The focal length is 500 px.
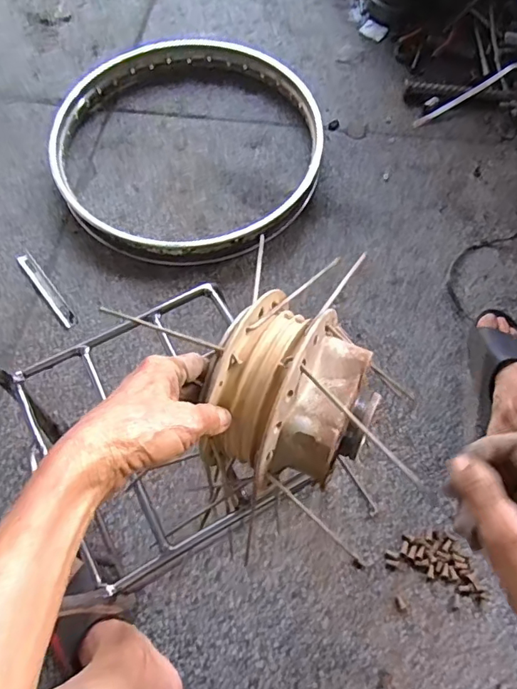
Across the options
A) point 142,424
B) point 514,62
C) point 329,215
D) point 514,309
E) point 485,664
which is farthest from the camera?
point 514,62

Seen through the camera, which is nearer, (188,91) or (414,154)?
(414,154)

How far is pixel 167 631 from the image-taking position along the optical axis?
1.974 ft

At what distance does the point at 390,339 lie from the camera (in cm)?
76.4

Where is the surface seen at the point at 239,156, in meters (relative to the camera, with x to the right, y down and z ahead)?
(-0.036, -0.347, 0.916)

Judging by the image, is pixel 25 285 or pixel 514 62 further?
pixel 514 62

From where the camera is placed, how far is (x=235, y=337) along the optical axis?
37.0cm

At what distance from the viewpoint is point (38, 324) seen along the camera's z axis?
0.77m

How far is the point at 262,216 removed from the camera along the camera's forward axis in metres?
0.86

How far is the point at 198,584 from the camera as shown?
622mm

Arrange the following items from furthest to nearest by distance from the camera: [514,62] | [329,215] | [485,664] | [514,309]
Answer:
[514,62] > [329,215] > [514,309] > [485,664]

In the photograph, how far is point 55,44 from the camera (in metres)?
1.07

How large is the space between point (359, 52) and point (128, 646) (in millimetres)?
1111

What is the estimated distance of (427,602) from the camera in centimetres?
60.8

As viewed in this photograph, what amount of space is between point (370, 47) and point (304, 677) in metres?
1.13

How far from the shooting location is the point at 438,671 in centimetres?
58.7

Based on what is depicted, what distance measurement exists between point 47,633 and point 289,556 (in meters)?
0.46

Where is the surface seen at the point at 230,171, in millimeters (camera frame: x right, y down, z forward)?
(-51, -313, 900)

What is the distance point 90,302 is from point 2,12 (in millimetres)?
802

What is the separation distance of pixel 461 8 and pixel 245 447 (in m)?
1.13

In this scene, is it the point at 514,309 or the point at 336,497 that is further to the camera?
the point at 514,309

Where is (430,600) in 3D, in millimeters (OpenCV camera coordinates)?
(211, 315, 609)

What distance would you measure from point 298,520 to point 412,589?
0.529 ft
